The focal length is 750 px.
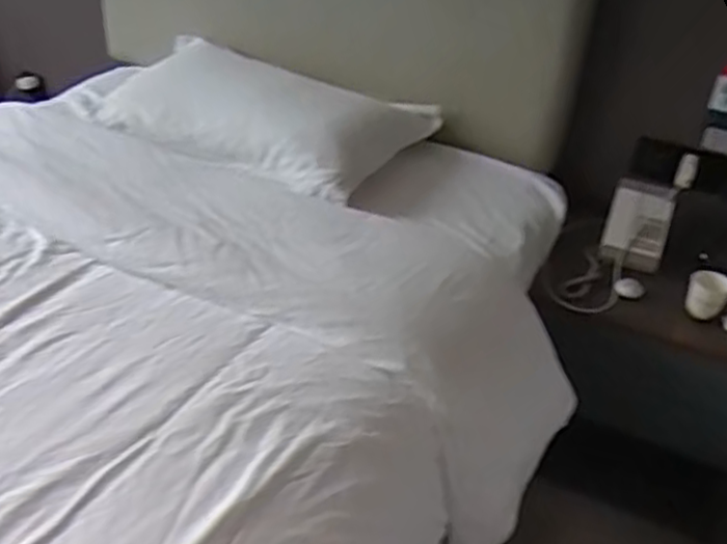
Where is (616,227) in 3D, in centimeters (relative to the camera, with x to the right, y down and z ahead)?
(56.5, -9.9, 168.3)

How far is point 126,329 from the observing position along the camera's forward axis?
1.21 meters

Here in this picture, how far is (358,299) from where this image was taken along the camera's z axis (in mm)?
1240

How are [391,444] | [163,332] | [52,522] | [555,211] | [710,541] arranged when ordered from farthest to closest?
[555,211] > [710,541] > [163,332] > [391,444] > [52,522]

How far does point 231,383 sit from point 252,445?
0.13 metres

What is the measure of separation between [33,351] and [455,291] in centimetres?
69.1

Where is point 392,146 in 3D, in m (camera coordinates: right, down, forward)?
(0.067, -0.295, 1.780)

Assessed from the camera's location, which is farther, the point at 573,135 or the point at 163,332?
the point at 573,135

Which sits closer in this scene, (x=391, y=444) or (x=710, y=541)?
(x=391, y=444)

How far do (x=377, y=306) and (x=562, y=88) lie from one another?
3.618 ft

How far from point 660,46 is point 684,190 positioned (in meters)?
0.33

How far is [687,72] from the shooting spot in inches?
65.74

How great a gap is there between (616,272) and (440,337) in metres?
0.56

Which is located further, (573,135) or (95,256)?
(573,135)

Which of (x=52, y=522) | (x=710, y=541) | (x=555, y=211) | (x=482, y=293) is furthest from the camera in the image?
(x=555, y=211)

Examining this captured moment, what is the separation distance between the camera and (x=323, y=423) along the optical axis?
1.05m

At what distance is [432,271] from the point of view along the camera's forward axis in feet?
4.37

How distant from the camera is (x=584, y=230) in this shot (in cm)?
171.0

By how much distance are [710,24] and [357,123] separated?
78.5cm

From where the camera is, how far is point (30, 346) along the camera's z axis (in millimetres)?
1144

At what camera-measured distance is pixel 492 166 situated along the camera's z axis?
1.82m

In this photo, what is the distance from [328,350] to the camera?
3.808 ft

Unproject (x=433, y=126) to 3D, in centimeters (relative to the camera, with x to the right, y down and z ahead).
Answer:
(17.2, -35.9, 185.3)
